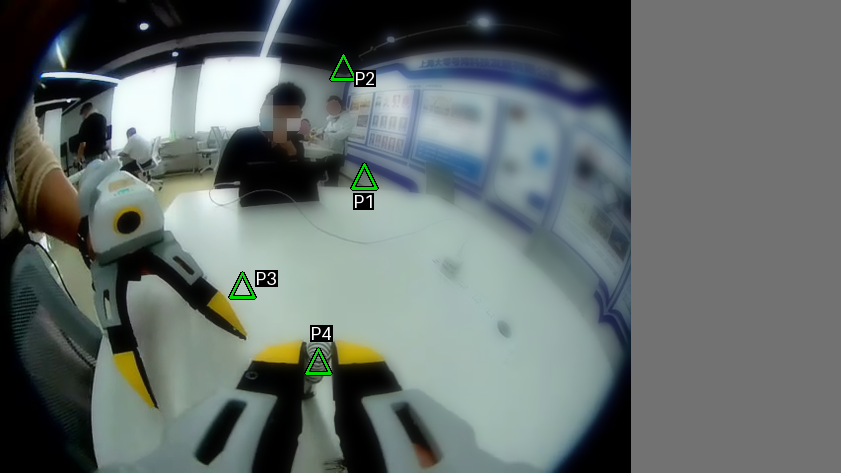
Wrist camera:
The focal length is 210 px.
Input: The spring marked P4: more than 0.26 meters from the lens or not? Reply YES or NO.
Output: NO
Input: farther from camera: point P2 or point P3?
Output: point P2
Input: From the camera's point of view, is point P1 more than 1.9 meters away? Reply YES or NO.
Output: YES
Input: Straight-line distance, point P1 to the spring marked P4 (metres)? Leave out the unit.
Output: 3.752
